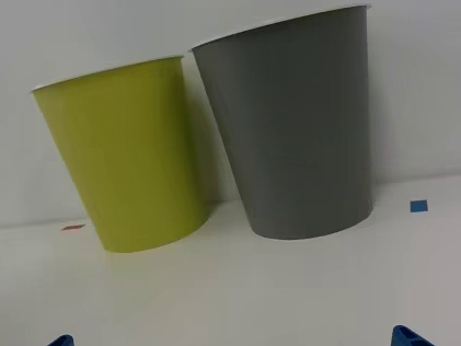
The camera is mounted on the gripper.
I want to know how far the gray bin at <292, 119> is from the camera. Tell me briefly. Roughly 435 mm from the viewpoint.
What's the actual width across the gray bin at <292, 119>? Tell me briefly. Roughly 162 mm.
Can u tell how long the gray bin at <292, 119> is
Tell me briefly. 228 mm or so.
